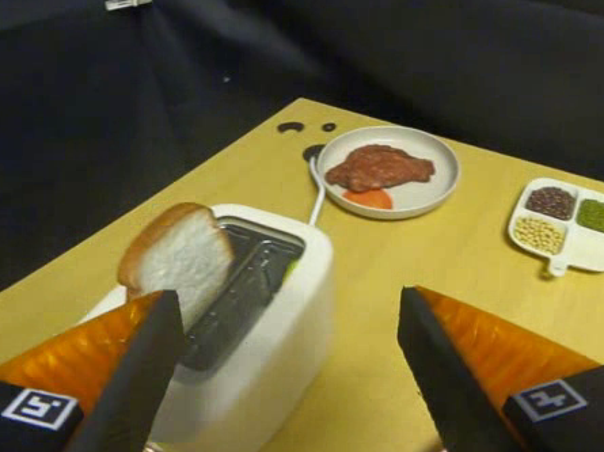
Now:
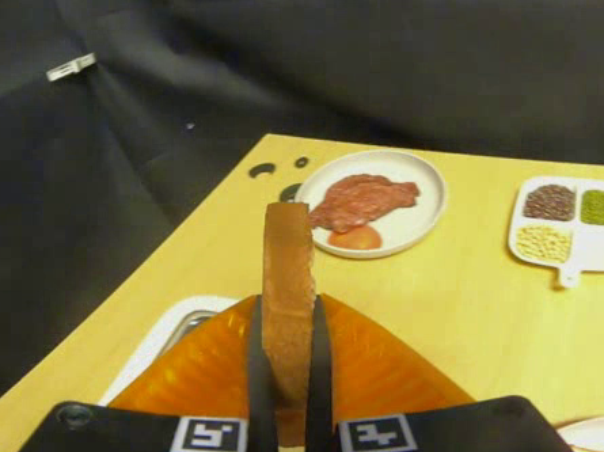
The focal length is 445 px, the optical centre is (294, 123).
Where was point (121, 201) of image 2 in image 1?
[142, 137]
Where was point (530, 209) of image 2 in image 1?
[531, 204]
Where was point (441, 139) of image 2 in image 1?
[460, 129]
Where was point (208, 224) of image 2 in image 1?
[227, 168]
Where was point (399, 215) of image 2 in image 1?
[412, 186]
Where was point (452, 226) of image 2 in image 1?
[459, 204]
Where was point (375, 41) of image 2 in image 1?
[420, 28]
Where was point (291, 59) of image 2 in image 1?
[338, 31]
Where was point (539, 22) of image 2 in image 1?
[572, 36]
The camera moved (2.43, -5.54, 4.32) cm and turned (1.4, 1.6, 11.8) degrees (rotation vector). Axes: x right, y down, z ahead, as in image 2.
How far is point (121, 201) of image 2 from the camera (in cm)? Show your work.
In image 1: (142, 137)
Lens distortion: too large to triangulate
Depth ≈ 90.8 cm
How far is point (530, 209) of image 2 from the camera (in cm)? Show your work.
In image 1: (531, 204)
Lens distortion: too large to triangulate
Depth ≈ 49.6 cm
